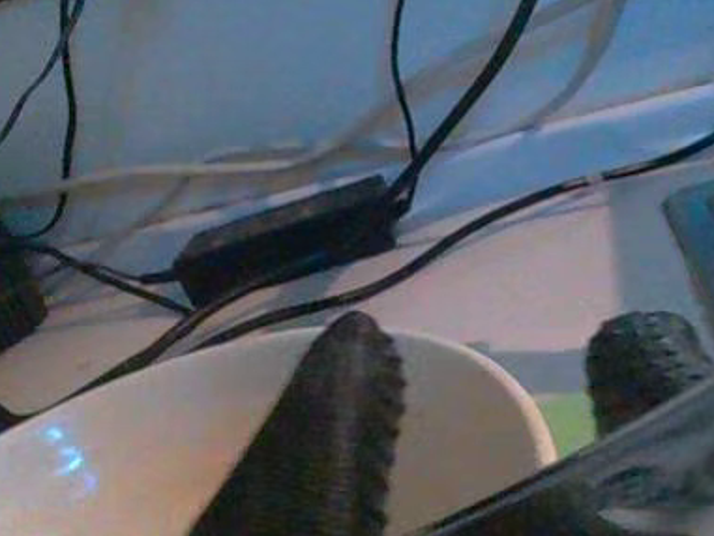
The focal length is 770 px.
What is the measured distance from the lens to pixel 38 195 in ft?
1.731

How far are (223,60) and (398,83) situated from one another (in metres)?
0.105

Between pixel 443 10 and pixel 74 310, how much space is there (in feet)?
1.016

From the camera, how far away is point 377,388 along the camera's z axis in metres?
0.081

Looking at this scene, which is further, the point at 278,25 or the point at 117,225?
the point at 117,225

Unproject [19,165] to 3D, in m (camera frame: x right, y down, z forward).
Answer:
(-0.220, -0.067, 0.524)

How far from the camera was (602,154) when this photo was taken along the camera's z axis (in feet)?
1.385

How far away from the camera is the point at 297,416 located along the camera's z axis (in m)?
0.075

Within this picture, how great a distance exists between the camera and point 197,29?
0.449 meters

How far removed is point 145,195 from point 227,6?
0.453 feet

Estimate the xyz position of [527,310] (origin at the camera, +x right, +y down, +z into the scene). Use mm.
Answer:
(74, 18, 321)

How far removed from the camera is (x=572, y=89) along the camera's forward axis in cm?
42.3

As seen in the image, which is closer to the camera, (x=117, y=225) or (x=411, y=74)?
(x=411, y=74)

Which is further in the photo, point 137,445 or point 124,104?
point 124,104

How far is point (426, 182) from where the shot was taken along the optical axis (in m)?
0.457

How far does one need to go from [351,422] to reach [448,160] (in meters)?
0.392

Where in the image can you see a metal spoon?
(713,465)

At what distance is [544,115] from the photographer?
1.422 ft
